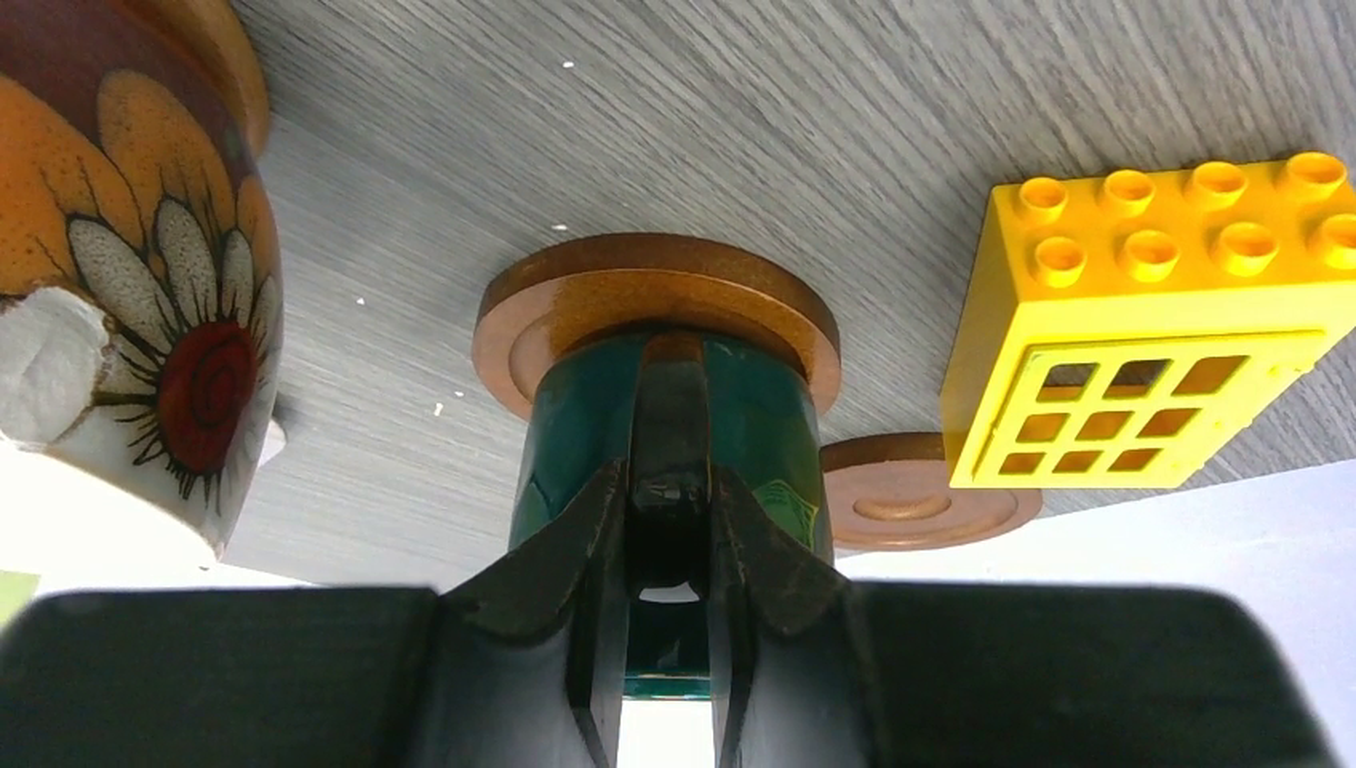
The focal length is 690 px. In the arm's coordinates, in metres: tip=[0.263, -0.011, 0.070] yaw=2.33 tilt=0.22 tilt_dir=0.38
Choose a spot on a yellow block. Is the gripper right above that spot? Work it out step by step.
Yellow block: at (1152, 320)
Where the gripper would land: (676, 367)
Error right in the image: about 0.094 m
Error up in the image: about 0.027 m
Image right, in the arm's axes = (cos(yaw), sin(yaw)) = (cos(2.33), sin(2.33)) = (-0.688, 0.725)
Image up, in the arm's axes = (-sin(yaw), cos(yaw)) = (-0.725, -0.688)
Move = error right * image right + error up * image up = 0.094 * (-0.688, 0.725) + 0.027 * (-0.725, -0.688) = (-0.084, 0.050) m
Goal = tip + move = (0.263, -0.011) + (-0.084, 0.050) = (0.179, 0.039) m
Distance to move = sqrt((-0.084)^2 + 0.050^2) = 0.098 m
Lined up (within 0.02 m)? 0.098 >= 0.02, so no
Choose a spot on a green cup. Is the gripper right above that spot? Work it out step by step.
Green cup: at (579, 432)
Where the gripper would land: (676, 367)
Error right in the image: about -0.023 m
Error up in the image: about -0.014 m
Image right, in the arm's axes = (cos(yaw), sin(yaw)) = (cos(2.33), sin(2.33)) = (-0.688, 0.725)
Image up, in the arm's axes = (-sin(yaw), cos(yaw)) = (-0.725, -0.688)
Move = error right * image right + error up * image up = -0.023 * (-0.688, 0.725) + (-0.014) * (-0.725, -0.688) = (0.026, -0.007) m
Goal = tip + move = (0.263, -0.011) + (0.026, -0.007) = (0.289, -0.018) m
Distance to move = sqrt(0.026^2 + (-0.007)^2) = 0.027 m
Lined up (within 0.02 m)? 0.027 >= 0.02, so no
